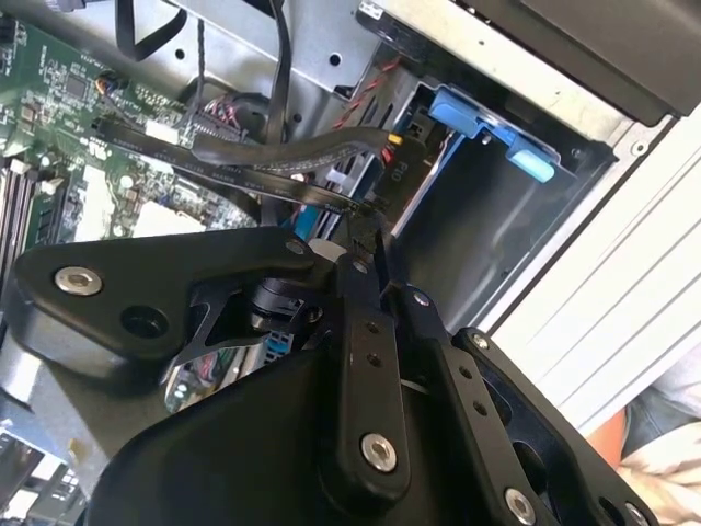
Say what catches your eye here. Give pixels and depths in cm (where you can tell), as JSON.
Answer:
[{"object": "flat black disk wire", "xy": [252, 166]}, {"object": "person", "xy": [658, 444], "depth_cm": 61.7}]

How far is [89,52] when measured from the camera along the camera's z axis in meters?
0.27

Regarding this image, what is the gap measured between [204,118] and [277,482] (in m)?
0.26

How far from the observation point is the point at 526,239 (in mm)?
173

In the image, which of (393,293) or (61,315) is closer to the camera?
(61,315)

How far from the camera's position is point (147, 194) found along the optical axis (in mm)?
300

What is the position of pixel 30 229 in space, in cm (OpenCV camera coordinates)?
(-21.4, -2.2, 28.6)

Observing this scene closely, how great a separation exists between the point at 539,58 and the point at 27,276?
0.13 metres

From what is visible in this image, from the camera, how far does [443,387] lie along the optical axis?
0.286 ft

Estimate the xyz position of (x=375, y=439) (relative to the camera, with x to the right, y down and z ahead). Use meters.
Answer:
(0.004, 0.027, 0.066)

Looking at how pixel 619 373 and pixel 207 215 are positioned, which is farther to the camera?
pixel 619 373

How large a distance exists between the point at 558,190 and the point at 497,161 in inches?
2.50

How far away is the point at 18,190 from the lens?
0.924ft

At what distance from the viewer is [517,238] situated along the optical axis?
180 mm

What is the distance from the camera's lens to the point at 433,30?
120 millimetres

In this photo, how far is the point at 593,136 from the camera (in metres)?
0.13

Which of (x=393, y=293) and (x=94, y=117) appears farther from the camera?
(x=94, y=117)

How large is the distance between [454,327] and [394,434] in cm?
12.9
